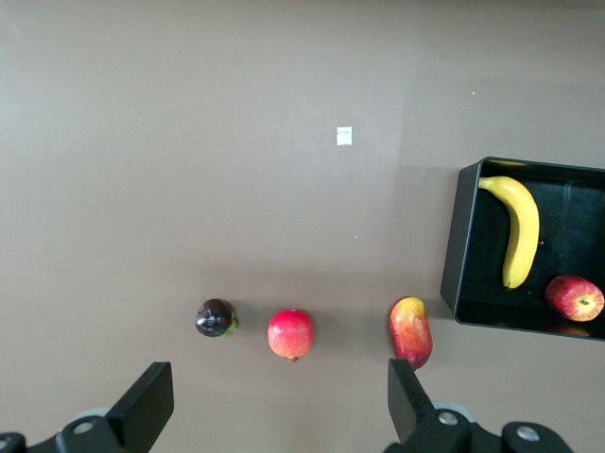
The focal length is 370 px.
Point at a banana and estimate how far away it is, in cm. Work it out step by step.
Position in the image: (517, 226)
Edge pixels: (502, 176), (528, 276)
Size in pixels = sqrt((528 - 502)^2 + (276 - 176)^2) = 103 px
Real size ≈ 16.5 cm
Depth = focal length * real size / size in pixels = 370 * 16.5 / 103 = 59.3 cm
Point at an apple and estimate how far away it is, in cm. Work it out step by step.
Position in the image: (574, 299)
Edge pixels: (561, 315), (588, 280)
Size in pixels = sqrt((588 - 561)^2 + (315 - 280)^2) = 44 px
Real size ≈ 6.7 cm
Depth = focal length * real size / size in pixels = 370 * 6.7 / 44 = 56.3 cm
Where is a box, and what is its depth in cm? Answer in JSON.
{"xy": [456, 247], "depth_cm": 56.6}
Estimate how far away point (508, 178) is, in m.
0.570
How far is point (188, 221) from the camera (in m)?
0.632
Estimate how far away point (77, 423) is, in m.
0.103
